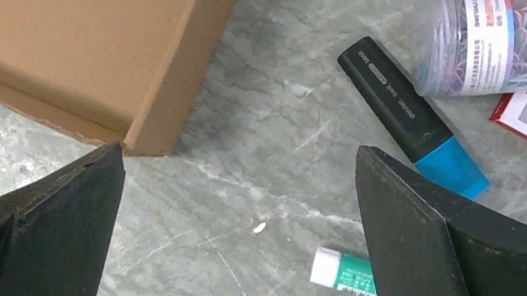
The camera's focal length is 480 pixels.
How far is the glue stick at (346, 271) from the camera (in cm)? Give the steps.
Actual size ≈ 1.9 cm
Endpoints: (341, 291), (351, 254)
Apparent size = √((351 − 341)² + (291 − 254)²) = 38 px
Depth = focal length × actual size / apparent size = 480 × 1.9 / 38 = 24.0 cm
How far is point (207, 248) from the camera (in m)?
0.277
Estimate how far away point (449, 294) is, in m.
0.077
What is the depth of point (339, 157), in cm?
27.6
